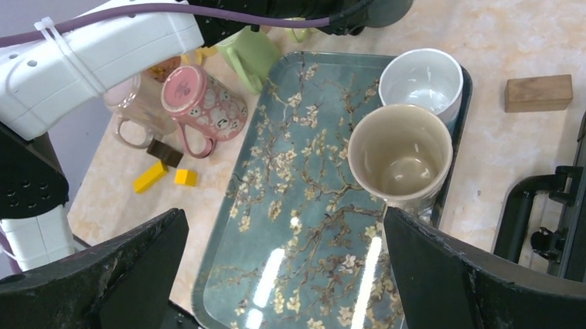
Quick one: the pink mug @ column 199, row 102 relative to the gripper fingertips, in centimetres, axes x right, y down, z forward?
(-13.2, -11.5, 32.9)
